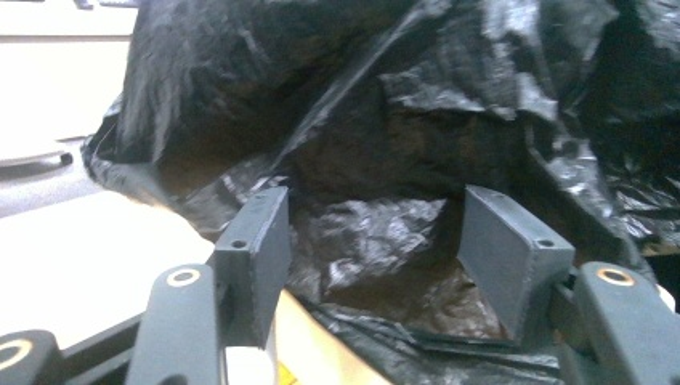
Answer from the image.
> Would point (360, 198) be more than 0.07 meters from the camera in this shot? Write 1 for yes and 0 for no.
1
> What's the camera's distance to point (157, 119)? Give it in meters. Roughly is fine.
Looks like 0.10 meters.
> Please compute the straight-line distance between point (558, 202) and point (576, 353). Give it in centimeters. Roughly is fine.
It comes to 4 centimeters.
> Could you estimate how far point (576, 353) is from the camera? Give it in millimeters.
Approximately 61 millimeters.
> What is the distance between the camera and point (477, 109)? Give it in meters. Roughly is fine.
It's roughly 0.09 meters from the lens.
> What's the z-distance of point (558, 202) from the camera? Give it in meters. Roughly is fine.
Maybe 0.09 meters.
